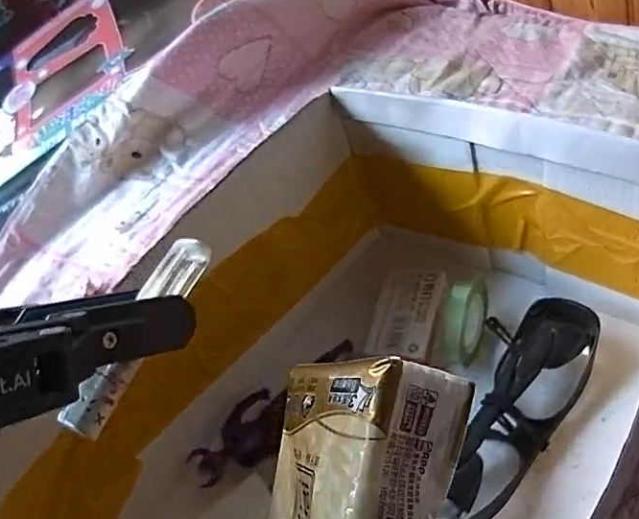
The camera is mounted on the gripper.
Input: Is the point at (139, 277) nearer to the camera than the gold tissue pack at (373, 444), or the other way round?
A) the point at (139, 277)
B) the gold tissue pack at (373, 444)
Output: B) the gold tissue pack at (373, 444)
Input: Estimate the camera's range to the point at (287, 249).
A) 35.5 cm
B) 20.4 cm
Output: A) 35.5 cm
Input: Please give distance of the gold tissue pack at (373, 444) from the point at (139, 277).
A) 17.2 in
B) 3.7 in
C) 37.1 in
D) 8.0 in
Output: D) 8.0 in
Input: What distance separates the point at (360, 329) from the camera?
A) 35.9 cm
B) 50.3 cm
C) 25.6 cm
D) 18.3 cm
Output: A) 35.9 cm
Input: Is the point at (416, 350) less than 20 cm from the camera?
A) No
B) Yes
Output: A) No
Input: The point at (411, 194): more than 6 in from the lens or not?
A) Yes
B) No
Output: A) Yes
